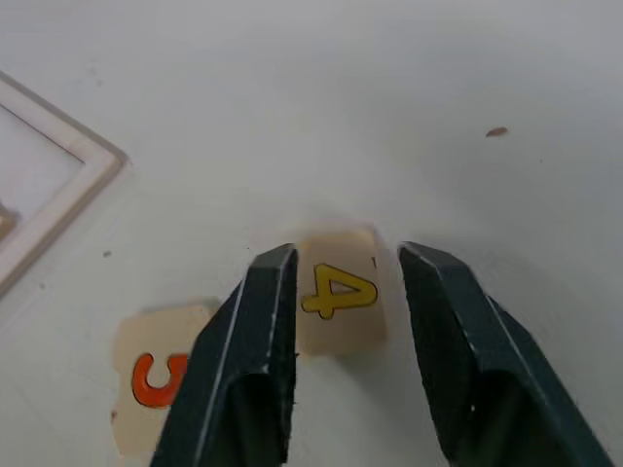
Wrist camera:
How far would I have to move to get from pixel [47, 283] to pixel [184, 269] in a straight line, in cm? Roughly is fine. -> Pixel [184, 269] lies at a distance from pixel [47, 283] of about 5 centimetres.
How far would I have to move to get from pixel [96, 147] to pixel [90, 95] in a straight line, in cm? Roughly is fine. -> Pixel [90, 95] lies at a distance from pixel [96, 147] of about 3 centimetres.
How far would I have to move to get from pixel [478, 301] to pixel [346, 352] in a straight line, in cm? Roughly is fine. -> Pixel [346, 352] lies at a distance from pixel [478, 301] of about 5 centimetres.
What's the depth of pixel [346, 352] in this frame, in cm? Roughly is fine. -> The distance between the lens and pixel [346, 352] is 11 centimetres.
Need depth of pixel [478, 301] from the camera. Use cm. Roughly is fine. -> Seen from the camera, pixel [478, 301] lies at a depth of 7 centimetres.
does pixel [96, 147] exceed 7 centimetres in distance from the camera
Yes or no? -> yes
